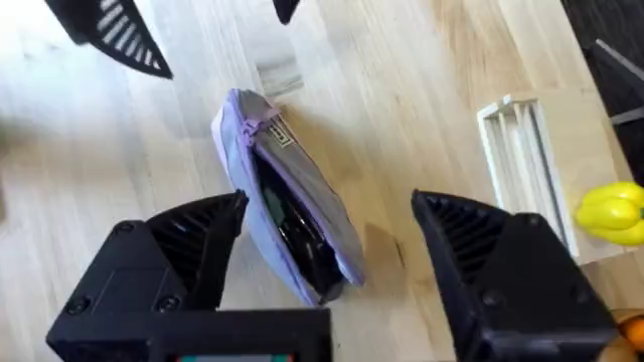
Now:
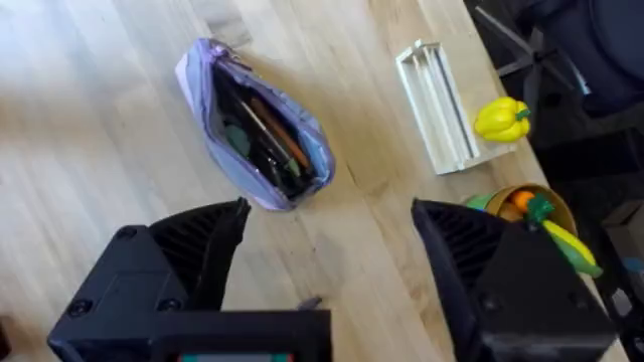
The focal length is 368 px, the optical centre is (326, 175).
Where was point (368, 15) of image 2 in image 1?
[446, 60]
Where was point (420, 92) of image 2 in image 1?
[504, 157]
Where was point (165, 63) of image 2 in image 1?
[205, 110]
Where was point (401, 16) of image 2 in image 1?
[489, 62]
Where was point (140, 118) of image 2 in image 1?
[168, 166]
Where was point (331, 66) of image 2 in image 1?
[393, 119]
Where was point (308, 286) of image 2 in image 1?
out of view
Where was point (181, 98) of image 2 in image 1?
[215, 147]
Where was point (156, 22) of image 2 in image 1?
[201, 63]
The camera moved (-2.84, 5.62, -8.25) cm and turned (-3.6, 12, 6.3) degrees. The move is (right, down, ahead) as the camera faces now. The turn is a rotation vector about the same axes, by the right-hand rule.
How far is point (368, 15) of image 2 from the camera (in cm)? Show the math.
Match in image 1: (446, 60)
Lens distortion: small
With the camera's turn undone = (446, 60) rotated by (3.6, -12, -6.3) degrees = (353, 31)
Disparity in y = 31 − 15 = 16 px
Pixels from centre = 31 − 175 = -144 px
Depth = (focal length × move down − pixels from centre × move ahead) ÷ disparity = (368 × 5.62 − (-144) × (-8.25)) ÷ 16 = (2068.16 − 1188) ÷ 16 = 880.16 ÷ 16 = 55.0 cm
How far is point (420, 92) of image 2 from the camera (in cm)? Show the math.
Match in image 1: (504, 157)
Lens distortion: small
With the camera's turn undone = (504, 157) rotated by (3.6, -12, -6.3) degrees = (413, 122)
Disparity in y = 122 − 92 = 30 px
Pixels from centre = 122 − 175 = -53 px
Depth = (focal length × move down − pixels from centre × move ahead) ÷ disparity = (368 × 5.62 − (-53) × (-8.25)) ÷ 30 = (2068.16 − 437.25) ÷ 30 = 1630.91 ÷ 30 = 54.4 cm
